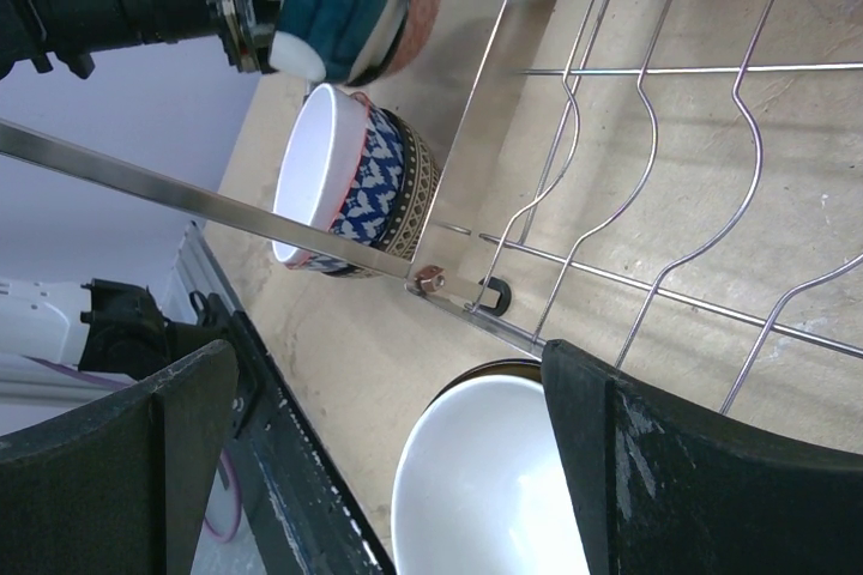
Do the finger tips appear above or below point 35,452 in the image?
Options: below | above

above

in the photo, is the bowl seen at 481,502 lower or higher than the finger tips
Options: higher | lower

lower

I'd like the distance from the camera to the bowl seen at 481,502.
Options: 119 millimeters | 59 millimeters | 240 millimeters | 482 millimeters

240 millimeters

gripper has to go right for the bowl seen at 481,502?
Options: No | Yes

Yes

